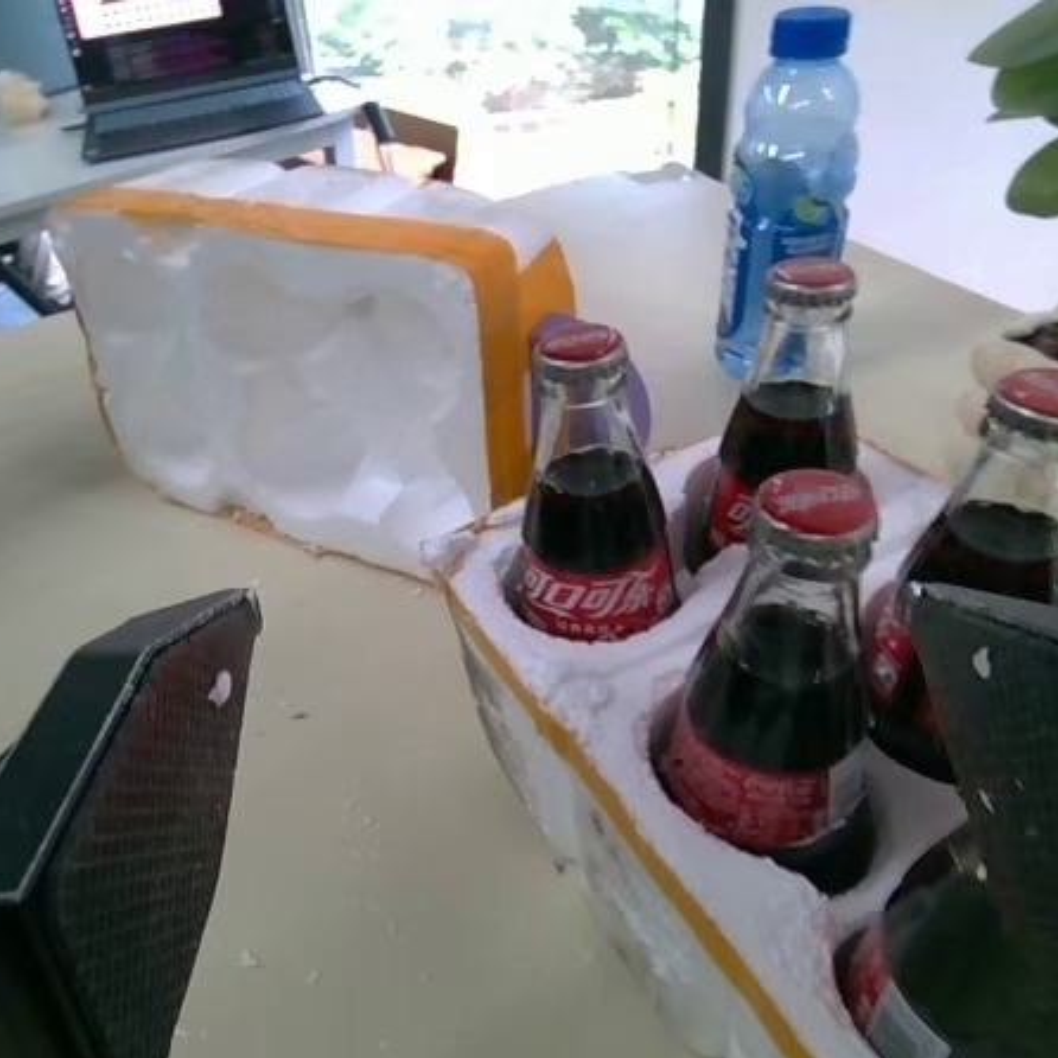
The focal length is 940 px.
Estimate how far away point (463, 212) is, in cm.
39.3
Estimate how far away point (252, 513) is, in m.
0.524
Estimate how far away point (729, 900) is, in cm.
22.5
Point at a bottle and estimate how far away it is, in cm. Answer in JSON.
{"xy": [795, 155], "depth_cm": 51.3}
